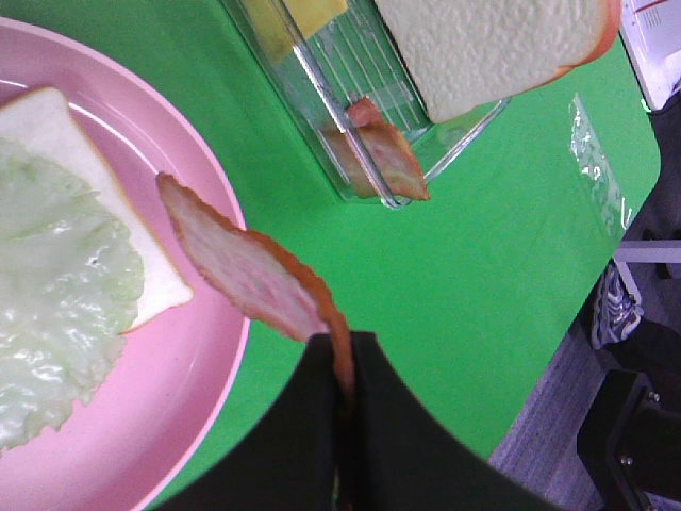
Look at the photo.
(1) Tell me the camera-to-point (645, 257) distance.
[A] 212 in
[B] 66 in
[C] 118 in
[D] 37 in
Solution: [B]
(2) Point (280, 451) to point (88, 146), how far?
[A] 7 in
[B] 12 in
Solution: [A]
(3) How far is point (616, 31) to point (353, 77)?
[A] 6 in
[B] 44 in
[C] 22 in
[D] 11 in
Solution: [A]
